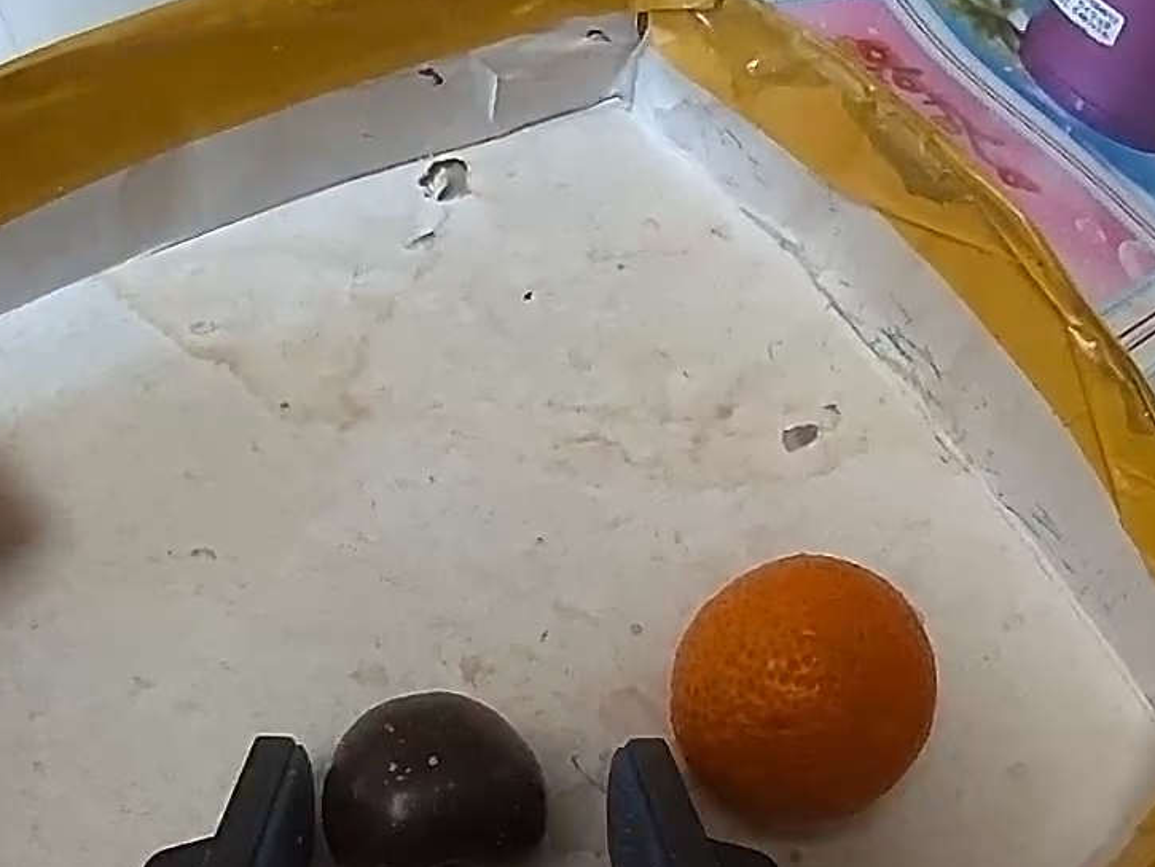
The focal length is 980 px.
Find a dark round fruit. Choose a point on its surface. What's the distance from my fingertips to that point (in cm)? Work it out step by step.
Where the fingertips would meet: pixel (459, 781), depth ≈ 12.9 cm
Dark round fruit: pixel (437, 796), depth ≈ 11.0 cm
Ahead = object depth - fingertip depth = 11.0 - 12.9 = -1.9 cm
Right of the fingertips ≈ -0.3 cm
Down from the fingertips ≈ -0.4 cm
Distance = √(ahead² + right² + down²) = √((-1.9)² + (-0.3)² + (-0.4)²) = 2.0 cm
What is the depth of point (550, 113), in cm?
19.6
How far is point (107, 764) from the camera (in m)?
0.129
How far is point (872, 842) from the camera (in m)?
0.125
